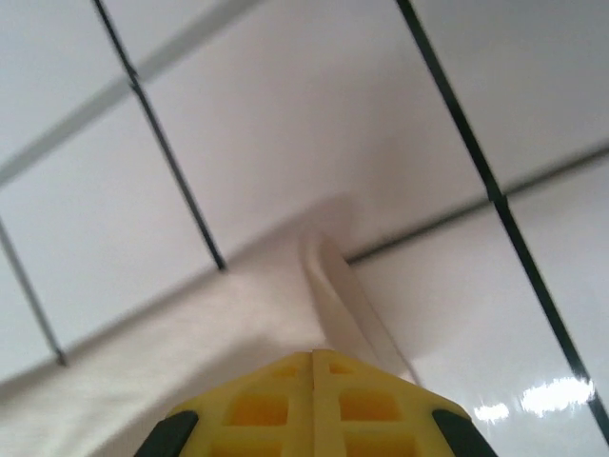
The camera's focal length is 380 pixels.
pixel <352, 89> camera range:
13 cm
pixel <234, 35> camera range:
13 cm
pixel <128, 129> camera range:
15 cm
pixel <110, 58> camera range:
15 cm
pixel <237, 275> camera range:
15 cm
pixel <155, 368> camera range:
16 cm
